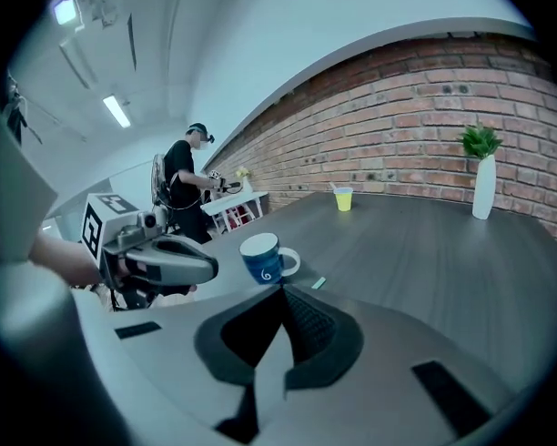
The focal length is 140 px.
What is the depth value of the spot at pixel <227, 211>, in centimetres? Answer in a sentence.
The z-distance from the camera to the spot at pixel <227, 211> is 125.8 centimetres.
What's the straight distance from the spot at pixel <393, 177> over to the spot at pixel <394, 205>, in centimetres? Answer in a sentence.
The Euclidean distance from the spot at pixel <393, 177> to the spot at pixel <394, 205> measures 16.5 centimetres.
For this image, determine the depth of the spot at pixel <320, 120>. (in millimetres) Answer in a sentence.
The spot at pixel <320, 120> is at a depth of 651 millimetres.
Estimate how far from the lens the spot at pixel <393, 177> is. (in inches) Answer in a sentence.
The distance between the lens and the spot at pixel <393, 177> is 19.7 inches.
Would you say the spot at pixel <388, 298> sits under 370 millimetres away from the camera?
Yes.
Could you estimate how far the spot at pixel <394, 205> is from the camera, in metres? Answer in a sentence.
From where the picture was taken, the spot at pixel <394, 205> is about 0.448 metres away.
